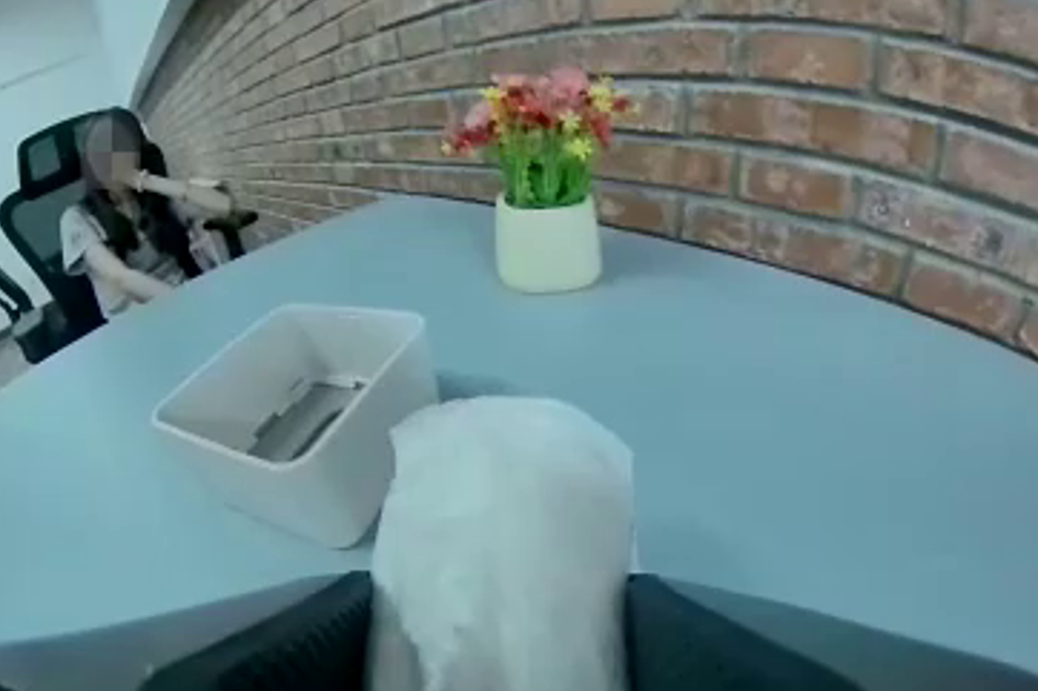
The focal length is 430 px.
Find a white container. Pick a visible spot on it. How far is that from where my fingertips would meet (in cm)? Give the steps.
Where the fingertips would meet: pixel (472, 585), depth ≈ 10.7 cm
White container: pixel (546, 250), depth ≈ 37.0 cm
Ahead = object depth - fingertip depth = 37.0 - 10.7 = 26.3 cm
Right of the fingertips ≈ 4.8 cm
Down from the fingertips ≈ -16.9 cm
Total distance = sqrt(ahead^2 + right^2 + down^2) = sqrt(26.3^2 + 4.8^2 + (-16.9)^2) = 31.6 cm
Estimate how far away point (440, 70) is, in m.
0.560
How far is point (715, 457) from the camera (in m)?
0.227
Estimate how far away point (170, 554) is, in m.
0.205
